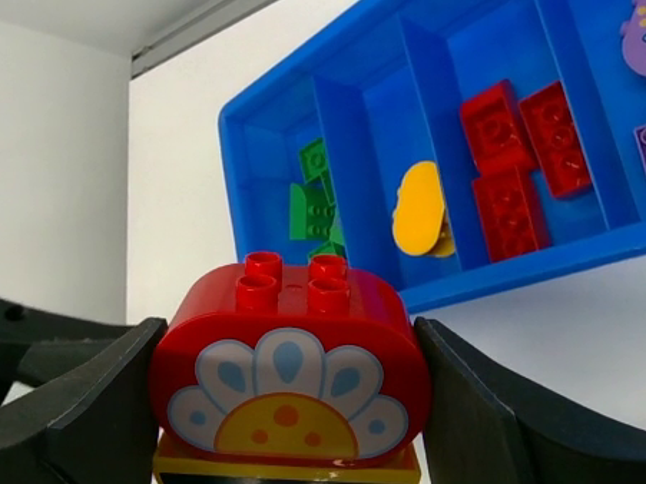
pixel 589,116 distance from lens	0.31 metres
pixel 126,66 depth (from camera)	0.86 metres
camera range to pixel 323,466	0.13 metres
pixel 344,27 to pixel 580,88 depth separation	0.06 metres
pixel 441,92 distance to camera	0.38 metres
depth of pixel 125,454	0.10 metres
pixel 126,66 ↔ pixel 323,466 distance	0.86 metres
